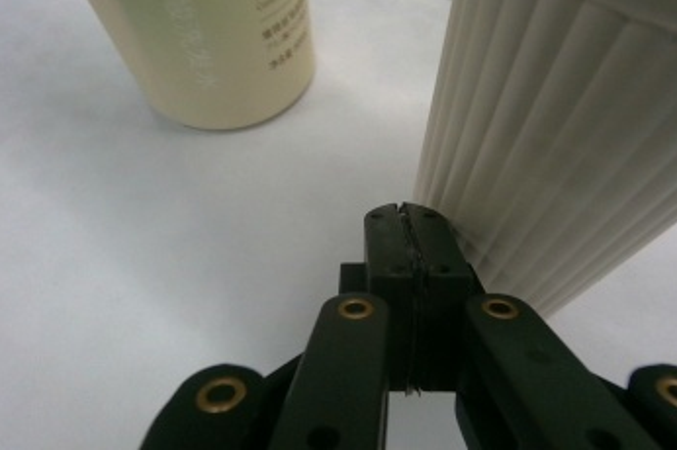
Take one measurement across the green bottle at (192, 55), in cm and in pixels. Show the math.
True size: about 7.2 cm
Edges: (122, 55), (312, 55)
Size in pixels = 312 - 122 = 190 px
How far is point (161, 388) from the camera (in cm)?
13.0
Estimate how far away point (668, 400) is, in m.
0.06
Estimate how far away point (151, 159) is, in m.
0.17
